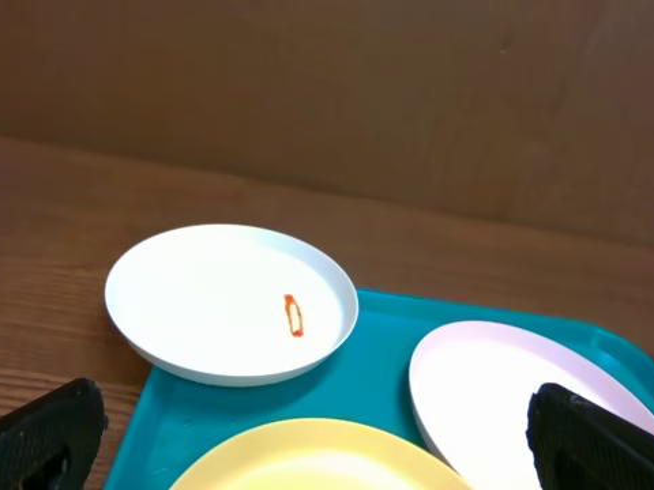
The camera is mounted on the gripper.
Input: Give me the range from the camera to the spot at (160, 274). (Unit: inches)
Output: 13.9
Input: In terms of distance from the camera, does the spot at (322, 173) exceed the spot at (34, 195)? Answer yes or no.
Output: yes
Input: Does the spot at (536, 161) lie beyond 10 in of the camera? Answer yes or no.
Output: yes
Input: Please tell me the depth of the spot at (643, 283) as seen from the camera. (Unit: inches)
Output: 22.3
